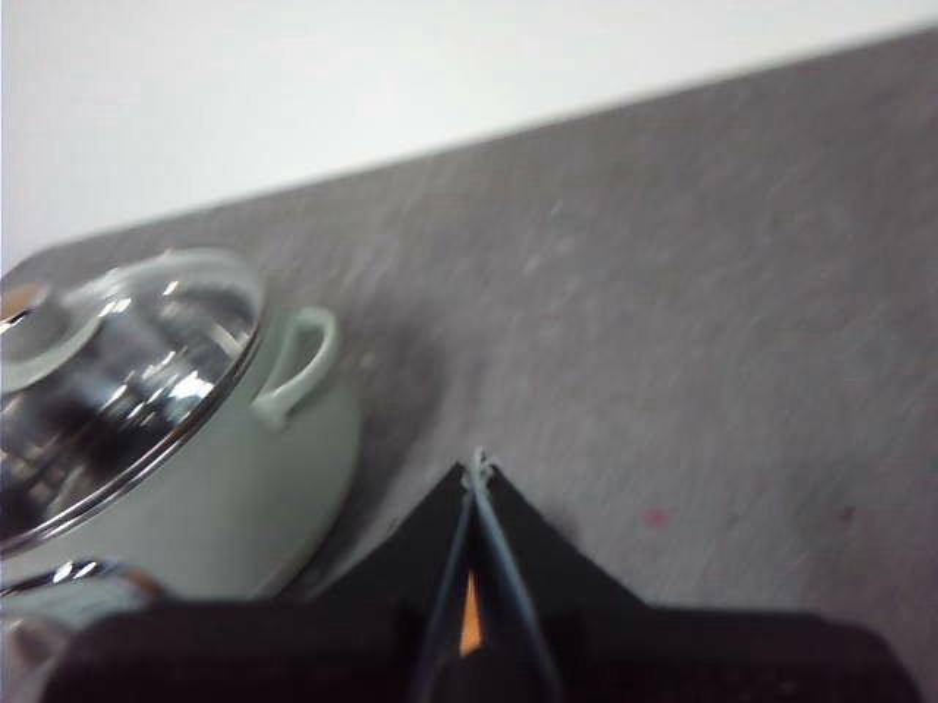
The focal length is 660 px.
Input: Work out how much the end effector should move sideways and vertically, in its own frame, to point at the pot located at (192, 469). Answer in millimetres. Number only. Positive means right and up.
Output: [-140, -99]
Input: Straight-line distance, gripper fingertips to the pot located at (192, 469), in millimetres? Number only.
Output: 238
